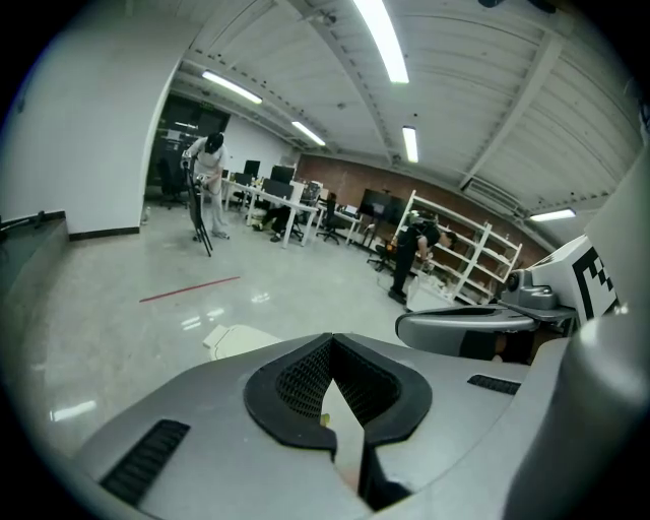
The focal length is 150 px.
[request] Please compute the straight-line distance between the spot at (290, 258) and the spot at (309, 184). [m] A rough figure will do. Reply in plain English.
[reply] The distance is about 1.2 m.
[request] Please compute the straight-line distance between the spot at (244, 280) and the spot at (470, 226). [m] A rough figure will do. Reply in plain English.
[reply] The distance is about 4.9 m.
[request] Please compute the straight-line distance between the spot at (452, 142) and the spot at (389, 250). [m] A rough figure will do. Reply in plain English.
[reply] The distance is about 2.4 m.
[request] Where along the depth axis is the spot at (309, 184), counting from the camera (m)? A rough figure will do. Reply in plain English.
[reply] It's 2.3 m away.
